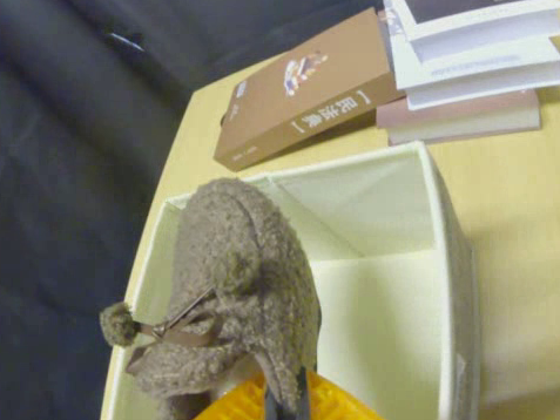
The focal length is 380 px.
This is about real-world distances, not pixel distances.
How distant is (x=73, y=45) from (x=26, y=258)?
51.7 centimetres

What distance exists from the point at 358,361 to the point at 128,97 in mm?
784

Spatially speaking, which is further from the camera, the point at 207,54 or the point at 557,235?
the point at 207,54

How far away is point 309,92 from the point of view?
0.438 meters

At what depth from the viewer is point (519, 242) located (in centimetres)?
28.6

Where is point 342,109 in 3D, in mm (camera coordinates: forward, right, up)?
(411, 68, 128)

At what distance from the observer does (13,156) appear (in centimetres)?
58.5

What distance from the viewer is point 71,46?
0.673 m

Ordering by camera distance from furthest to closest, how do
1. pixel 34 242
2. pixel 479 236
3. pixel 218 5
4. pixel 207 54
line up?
pixel 207 54
pixel 218 5
pixel 34 242
pixel 479 236

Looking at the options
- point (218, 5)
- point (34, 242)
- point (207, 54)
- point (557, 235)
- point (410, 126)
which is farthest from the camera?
point (207, 54)

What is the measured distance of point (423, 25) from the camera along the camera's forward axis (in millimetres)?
326

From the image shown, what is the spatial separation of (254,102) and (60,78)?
46.7cm

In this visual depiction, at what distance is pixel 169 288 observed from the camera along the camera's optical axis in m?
0.263

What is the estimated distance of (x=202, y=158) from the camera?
625mm

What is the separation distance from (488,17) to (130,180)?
0.741m

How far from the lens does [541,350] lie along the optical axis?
0.229m

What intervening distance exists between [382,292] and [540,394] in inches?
6.77

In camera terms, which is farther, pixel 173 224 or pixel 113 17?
pixel 113 17

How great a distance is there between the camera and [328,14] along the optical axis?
71.2 cm

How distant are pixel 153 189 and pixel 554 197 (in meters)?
0.767

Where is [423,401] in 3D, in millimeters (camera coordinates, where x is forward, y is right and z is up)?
(248, 110, -169)

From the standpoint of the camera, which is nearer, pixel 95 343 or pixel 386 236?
pixel 386 236

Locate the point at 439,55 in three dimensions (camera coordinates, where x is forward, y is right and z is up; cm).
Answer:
(33.0, 15.6, 17.8)
